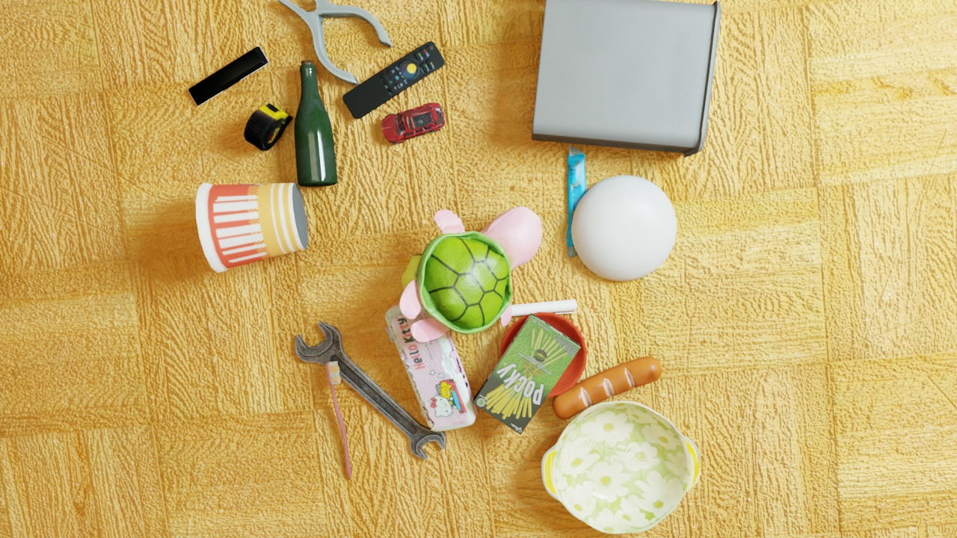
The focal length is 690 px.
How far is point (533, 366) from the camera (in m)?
0.939
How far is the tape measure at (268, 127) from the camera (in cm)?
96.3
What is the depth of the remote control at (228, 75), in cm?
98.5
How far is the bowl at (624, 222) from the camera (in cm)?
94.7
